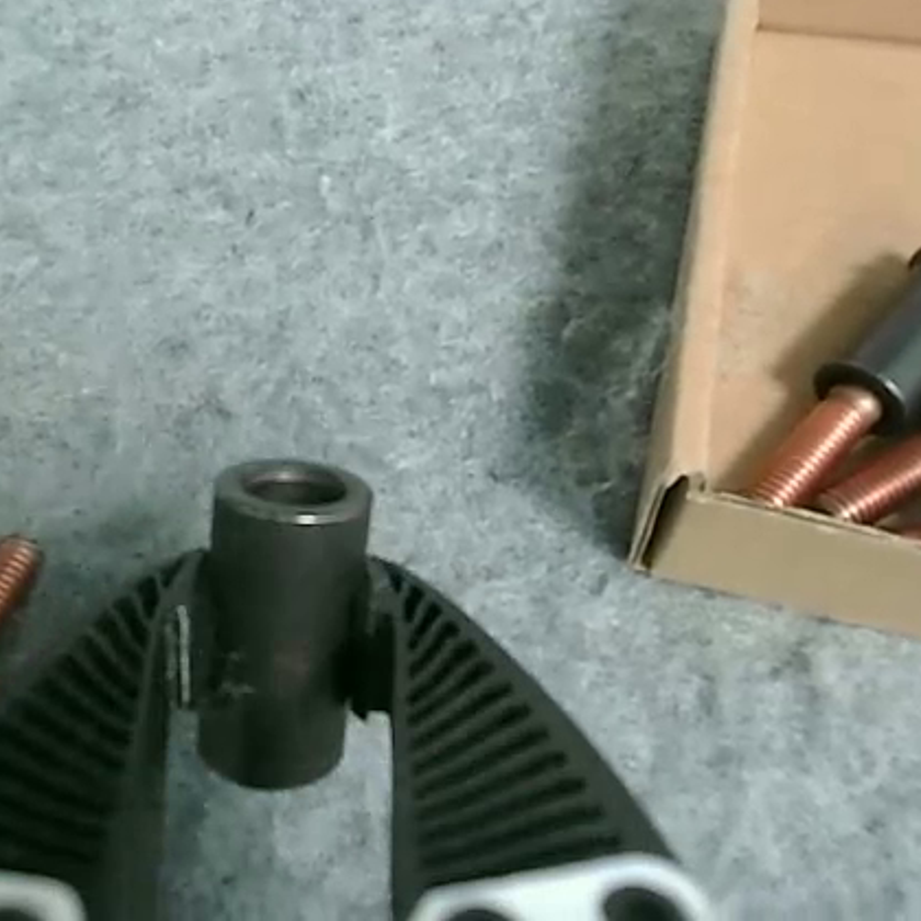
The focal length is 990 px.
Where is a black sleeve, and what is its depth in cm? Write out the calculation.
Position in the image: (290, 691)
Edge pixels: (260, 787), (294, 464)
Span in the image = sqrt((294 - 260)^2 + (787 - 464)^2) = 325 px
True span: about 4.1 cm
Distance from the camera = focal length * true span / span in the image = 990 * 4.1 / 325 = 12.5 cm
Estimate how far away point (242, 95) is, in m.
0.245
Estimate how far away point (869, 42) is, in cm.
23.0
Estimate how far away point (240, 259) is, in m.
0.217
